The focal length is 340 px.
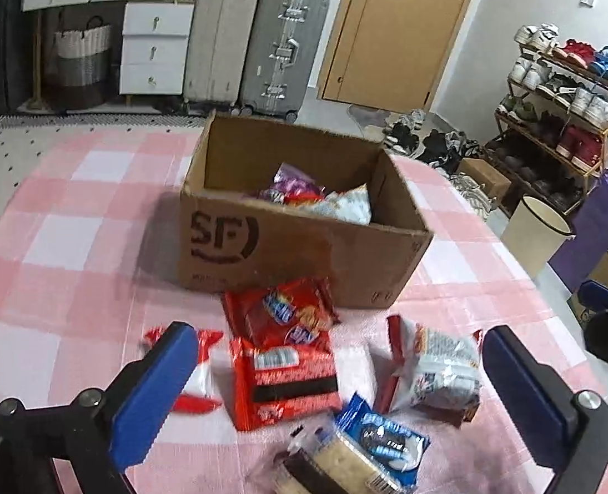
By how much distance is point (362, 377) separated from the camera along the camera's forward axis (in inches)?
10.33

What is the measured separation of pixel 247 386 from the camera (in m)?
0.22

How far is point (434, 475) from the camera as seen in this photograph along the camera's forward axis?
202 millimetres

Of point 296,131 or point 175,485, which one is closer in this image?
point 175,485

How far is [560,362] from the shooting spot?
30.2 centimetres

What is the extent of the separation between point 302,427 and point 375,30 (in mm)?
2447

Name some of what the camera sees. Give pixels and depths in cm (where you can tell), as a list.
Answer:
- pink counter (44, 267)
- box (306, 235): 25.0 cm

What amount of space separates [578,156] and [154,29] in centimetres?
206.9

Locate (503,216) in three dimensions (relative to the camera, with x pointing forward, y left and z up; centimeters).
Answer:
(157.3, -104.5, 15.4)

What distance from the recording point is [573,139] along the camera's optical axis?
115.1 centimetres

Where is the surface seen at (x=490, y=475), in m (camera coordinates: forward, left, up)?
(0.201, -0.144, -0.190)

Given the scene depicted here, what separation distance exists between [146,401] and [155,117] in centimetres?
172.0

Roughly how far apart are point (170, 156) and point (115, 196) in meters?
0.12

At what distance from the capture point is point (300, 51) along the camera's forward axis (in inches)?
60.09

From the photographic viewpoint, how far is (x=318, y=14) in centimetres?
140.4

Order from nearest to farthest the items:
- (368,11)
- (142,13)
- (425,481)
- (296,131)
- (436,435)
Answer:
(425,481) → (436,435) → (296,131) → (142,13) → (368,11)

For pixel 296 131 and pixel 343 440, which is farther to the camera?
pixel 296 131

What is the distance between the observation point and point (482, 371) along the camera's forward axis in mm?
282
